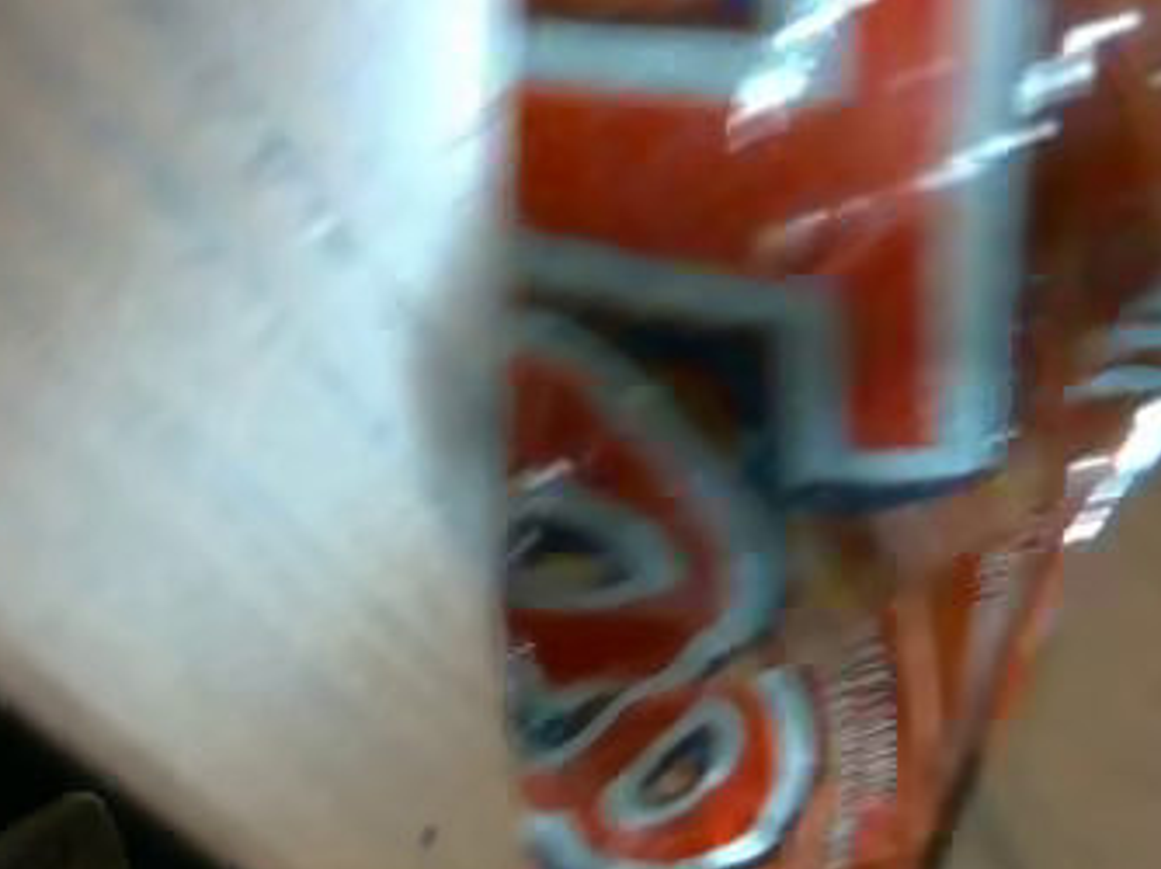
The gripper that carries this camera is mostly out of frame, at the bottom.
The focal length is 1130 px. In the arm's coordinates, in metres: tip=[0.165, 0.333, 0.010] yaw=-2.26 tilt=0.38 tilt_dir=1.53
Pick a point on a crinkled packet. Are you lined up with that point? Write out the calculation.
Crinkled packet: at (988, 92)
Spot straight below the gripper: (669, 845)
Error right in the picture ≈ 0.015 m
Error up in the picture ≈ 0.063 m
Picture right, in the arm's axes = (cos(yaw), sin(yaw)) = (cos(-2.26), sin(-2.26)) = (-0.636, -0.772)
Picture up, in the arm's axes = (-sin(yaw), cos(yaw)) = (0.772, -0.636)
Move = error right * picture right + error up * picture up = 0.015 * (-0.636, -0.772) + 0.063 * (0.772, -0.636) = (0.039, -0.052) m
New position = tip + move = (0.165, 0.333) + (0.039, -0.052) = (0.204, 0.281) m
Distance to move = sqrt(0.039^2 + (-0.052)^2) = 0.065 m
Lined up (within 0.02 m)? 0.065 >= 0.02, so no
